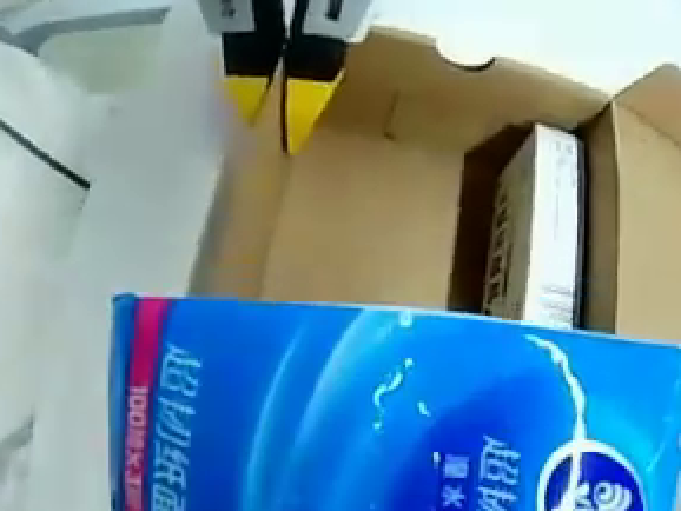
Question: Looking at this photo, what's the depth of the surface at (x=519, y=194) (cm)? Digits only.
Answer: 24.2

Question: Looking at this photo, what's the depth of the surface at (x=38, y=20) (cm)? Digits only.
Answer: 42.3

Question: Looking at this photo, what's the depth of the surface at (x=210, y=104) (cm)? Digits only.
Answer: 30.3

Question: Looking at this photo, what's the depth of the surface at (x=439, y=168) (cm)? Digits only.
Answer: 29.5

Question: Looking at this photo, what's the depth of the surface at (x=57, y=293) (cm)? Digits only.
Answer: 25.9

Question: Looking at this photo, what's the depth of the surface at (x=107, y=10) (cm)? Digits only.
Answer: 42.4

